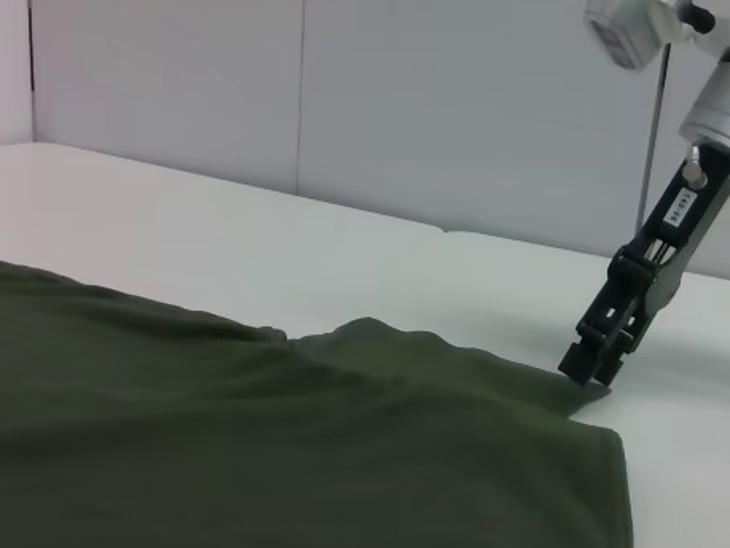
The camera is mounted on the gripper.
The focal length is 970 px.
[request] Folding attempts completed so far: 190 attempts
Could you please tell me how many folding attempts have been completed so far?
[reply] So far, 190 attempts have been completed.
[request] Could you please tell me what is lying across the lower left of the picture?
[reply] It is a dark green piece of fabric, possibly a garment.
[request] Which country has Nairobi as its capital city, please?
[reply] Kenya
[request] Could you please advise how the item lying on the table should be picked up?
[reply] Pinch it gently near an edge or corner and lift it slowly so that it doesn't bunch up or snag.
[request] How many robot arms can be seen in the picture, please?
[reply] There is one robot arm in view.
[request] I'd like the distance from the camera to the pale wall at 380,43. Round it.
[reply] approximately 38 inches
